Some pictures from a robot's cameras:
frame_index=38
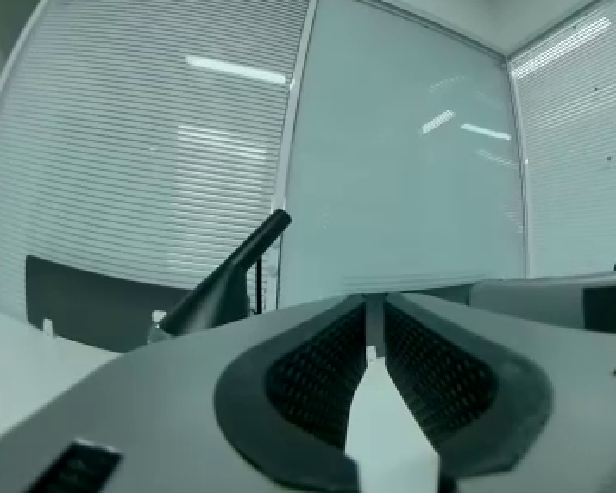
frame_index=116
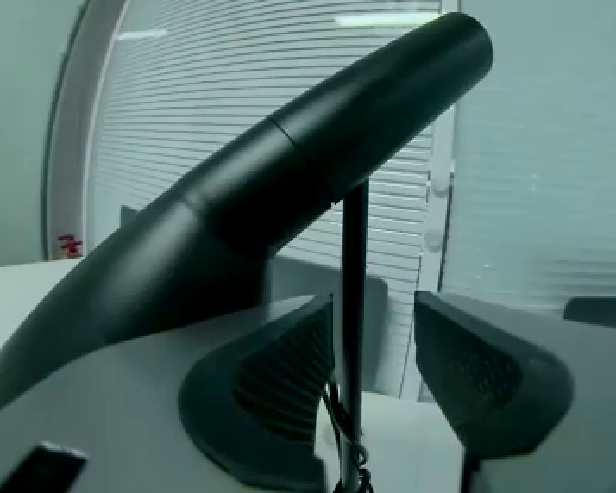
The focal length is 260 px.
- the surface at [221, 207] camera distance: 9 centimetres
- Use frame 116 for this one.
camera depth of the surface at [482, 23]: 28 centimetres
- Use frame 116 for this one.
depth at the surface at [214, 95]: 58 centimetres
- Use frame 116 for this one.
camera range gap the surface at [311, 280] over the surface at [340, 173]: 43 centimetres
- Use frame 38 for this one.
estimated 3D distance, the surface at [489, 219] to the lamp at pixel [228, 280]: 117 centimetres
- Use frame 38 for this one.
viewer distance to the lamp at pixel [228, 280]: 49 centimetres
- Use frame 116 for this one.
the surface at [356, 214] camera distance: 11 centimetres
